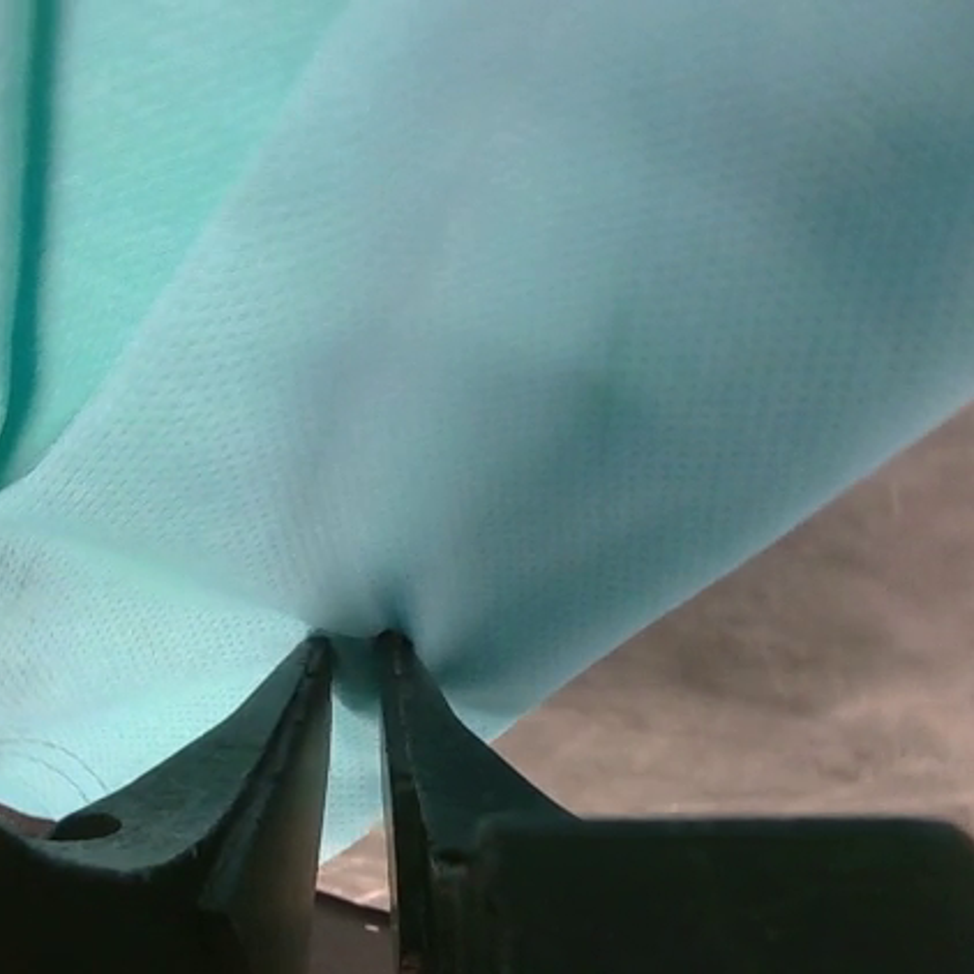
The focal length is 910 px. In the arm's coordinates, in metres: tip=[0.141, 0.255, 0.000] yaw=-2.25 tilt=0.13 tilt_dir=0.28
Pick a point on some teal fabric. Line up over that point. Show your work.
Teal fabric: pixel (100, 347)
Going straight down, the gripper lands at: (355, 661)
Offset right in the image ≈ -0.034 m
Offset up in the image ≈ 0.053 m
Image right, in the arm's axes = (cos(yaw), sin(yaw)) = (cos(-2.25), sin(-2.25)) = (-0.628, -0.778)
Image up, in the arm's axes = (-sin(yaw), cos(yaw)) = (0.778, -0.628)
Move = offset right × image right + offset up × image up = -0.034 × (-0.628, -0.778) + 0.053 × (0.778, -0.628) = (0.063, -0.007) m
Goal = tip + move = (0.141, 0.255) + (0.063, -0.007) = (0.204, 0.248) m
Length of the move = √(0.063² + (-0.007)²) = 0.063 m
Lined up already (within 0.02 m)? 0.063 ≥ 0.02, so no
